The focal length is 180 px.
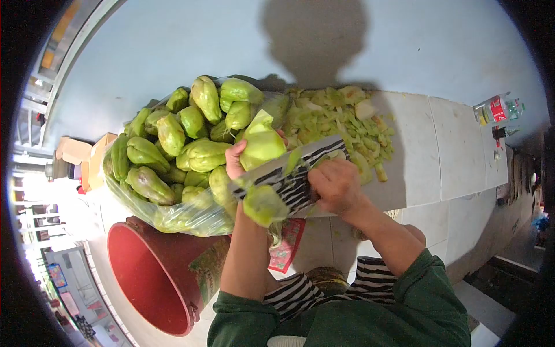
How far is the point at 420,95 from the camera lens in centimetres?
47.1

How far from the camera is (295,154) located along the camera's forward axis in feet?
0.860

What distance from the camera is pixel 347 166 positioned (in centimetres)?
26.9

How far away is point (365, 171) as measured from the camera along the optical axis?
0.480m

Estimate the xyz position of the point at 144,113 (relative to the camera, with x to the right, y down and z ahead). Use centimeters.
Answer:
(-41.1, -17.3, 37.7)

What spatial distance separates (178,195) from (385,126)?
2.070 ft

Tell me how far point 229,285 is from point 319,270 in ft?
2.030

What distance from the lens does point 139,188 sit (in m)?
0.316

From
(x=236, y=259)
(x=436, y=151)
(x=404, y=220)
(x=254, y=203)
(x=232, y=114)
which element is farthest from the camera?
(x=404, y=220)

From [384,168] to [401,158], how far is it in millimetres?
75

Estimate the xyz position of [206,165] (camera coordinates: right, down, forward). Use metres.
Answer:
(-0.175, -0.016, 0.368)

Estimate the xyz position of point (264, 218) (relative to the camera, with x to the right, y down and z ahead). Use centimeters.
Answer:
(-2.6, 5.8, 21.9)

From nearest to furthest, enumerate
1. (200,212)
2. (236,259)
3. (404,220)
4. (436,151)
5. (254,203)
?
(254,203)
(236,259)
(200,212)
(436,151)
(404,220)

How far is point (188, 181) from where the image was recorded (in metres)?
0.423

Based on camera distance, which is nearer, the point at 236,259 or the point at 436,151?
the point at 236,259

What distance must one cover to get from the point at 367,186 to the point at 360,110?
22.9 centimetres

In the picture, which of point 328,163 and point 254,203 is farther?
point 328,163

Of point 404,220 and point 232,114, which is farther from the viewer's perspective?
point 404,220

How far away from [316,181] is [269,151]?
81 millimetres

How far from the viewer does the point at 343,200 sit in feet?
0.815

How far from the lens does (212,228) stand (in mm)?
409

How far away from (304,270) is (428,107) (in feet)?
3.027

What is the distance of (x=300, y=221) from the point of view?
0.816 m
